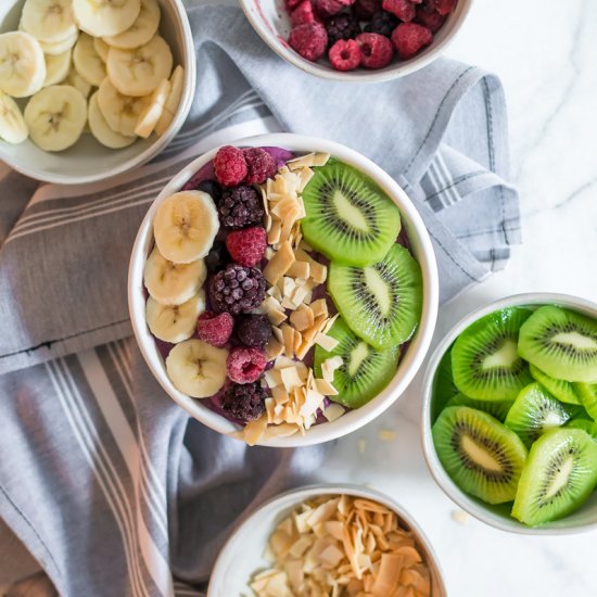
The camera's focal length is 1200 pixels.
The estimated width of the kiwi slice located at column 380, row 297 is 43mm.
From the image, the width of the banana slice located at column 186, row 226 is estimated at 34mm.
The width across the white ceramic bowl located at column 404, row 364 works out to 146mm.
